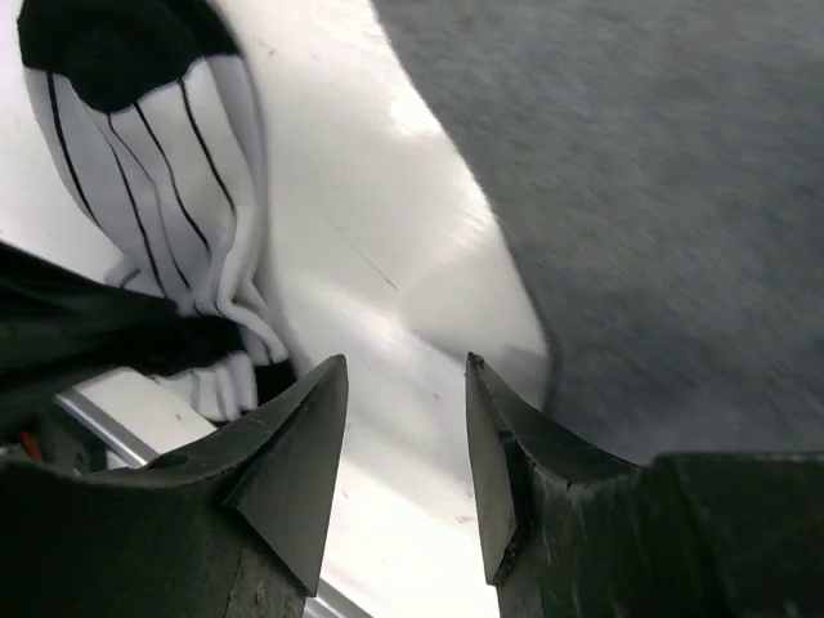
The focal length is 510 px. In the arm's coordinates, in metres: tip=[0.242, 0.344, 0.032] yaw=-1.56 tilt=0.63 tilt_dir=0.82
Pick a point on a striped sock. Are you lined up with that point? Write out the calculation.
Striped sock: at (142, 93)
Where the gripper would land if it went straight down: (436, 338)
Gap right in the picture: about -0.097 m
Gap up in the picture: about 0.074 m
Picture right, in the arm's axes = (cos(yaw), sin(yaw)) = (cos(-1.56), sin(-1.56)) = (0.011, -1.000)
Picture up, in the arm's axes = (-sin(yaw), cos(yaw)) = (1.000, 0.011)
Move = gap right * picture right + gap up * picture up = -0.097 * (0.011, -1.000) + 0.074 * (1.000, 0.011) = (0.073, 0.098) m
Target = tip + move = (0.242, 0.344) + (0.073, 0.098) = (0.315, 0.442) m
Distance to move = sqrt(0.073^2 + 0.098^2) = 0.122 m
Lined up (within 0.02 m)? 0.122 >= 0.02, so no
